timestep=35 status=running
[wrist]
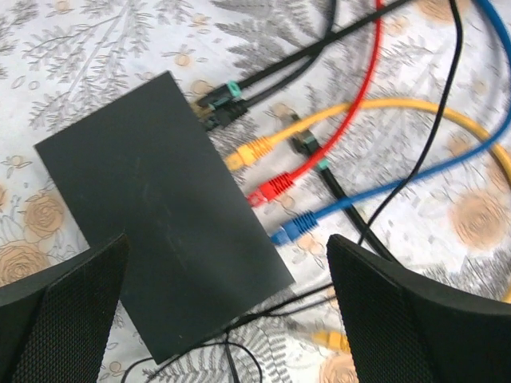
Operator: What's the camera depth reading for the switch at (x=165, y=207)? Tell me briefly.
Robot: Somewhere near 8.4 inches.
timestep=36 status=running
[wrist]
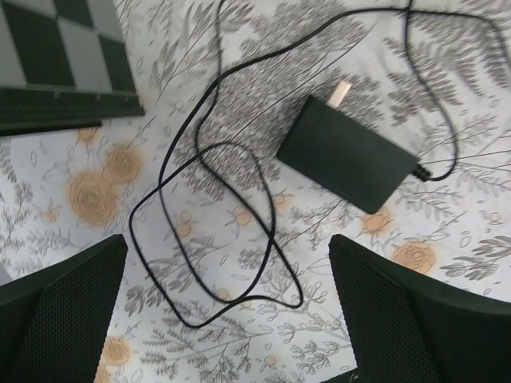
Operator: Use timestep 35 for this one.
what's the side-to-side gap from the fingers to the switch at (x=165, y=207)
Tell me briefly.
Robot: Estimate: 1.6 inches to the left.
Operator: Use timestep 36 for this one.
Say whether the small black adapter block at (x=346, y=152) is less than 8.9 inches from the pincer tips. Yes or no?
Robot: yes
